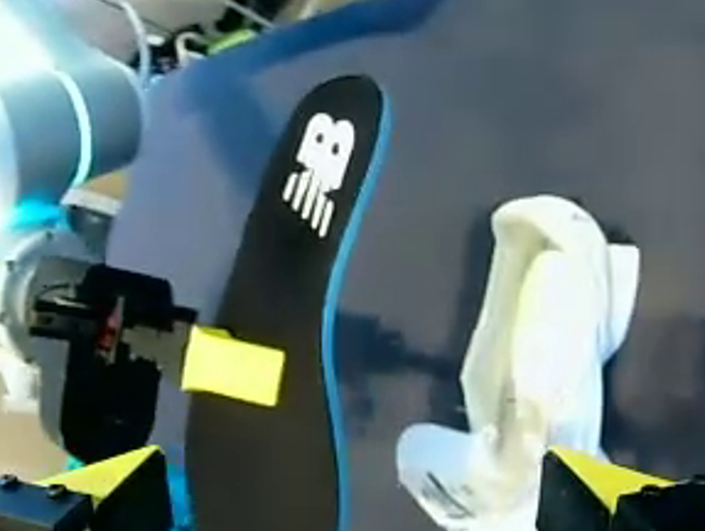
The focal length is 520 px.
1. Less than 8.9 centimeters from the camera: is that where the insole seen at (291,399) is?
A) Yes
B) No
B)
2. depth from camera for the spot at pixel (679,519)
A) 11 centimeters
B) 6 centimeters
B)
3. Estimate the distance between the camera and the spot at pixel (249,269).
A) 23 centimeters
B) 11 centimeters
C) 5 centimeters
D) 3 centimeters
A)
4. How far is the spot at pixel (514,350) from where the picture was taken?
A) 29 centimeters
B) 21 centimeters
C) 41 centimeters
A)
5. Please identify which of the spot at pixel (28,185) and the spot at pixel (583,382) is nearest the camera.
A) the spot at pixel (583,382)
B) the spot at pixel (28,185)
A)
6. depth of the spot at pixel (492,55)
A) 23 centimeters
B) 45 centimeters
B)
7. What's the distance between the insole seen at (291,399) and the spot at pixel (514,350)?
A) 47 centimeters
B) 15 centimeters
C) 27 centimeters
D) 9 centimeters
B)
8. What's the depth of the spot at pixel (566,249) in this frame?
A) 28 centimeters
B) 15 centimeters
A)
